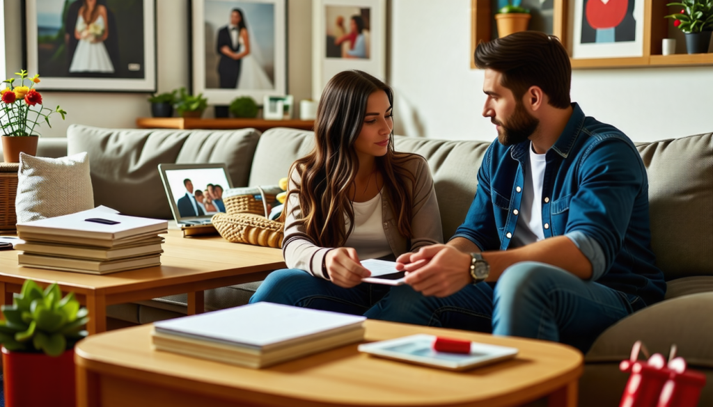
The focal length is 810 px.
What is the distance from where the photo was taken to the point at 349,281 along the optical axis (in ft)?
5.89

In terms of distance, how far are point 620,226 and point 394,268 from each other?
48 cm

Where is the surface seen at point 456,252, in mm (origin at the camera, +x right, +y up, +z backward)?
(200, -99, -1629)

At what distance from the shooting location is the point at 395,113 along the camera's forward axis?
508 centimetres

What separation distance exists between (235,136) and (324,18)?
1.84 meters

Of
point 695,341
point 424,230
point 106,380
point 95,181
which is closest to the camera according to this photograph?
point 106,380

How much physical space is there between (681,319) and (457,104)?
3236 millimetres

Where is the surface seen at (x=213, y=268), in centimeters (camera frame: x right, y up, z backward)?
(-37, -17, -210)

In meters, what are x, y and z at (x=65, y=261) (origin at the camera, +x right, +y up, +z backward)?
(-0.73, -0.15, -2.04)

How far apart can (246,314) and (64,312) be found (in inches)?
13.3

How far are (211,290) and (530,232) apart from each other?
3.51ft

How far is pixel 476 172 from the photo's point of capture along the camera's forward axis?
2436mm

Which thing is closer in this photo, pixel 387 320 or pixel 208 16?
pixel 387 320

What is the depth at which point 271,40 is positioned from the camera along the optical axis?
4.94 m

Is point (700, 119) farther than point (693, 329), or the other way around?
point (700, 119)

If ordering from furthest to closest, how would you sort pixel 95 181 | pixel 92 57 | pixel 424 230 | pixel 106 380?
pixel 92 57 > pixel 95 181 > pixel 424 230 > pixel 106 380

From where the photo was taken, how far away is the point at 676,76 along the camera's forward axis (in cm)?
380

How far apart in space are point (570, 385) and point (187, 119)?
3.46 m

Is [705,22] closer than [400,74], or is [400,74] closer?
[705,22]

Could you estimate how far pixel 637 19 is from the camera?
3.87 metres

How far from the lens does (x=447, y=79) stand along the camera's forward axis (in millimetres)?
4742

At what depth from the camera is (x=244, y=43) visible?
4852 millimetres

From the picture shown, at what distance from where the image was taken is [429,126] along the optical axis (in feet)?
16.0
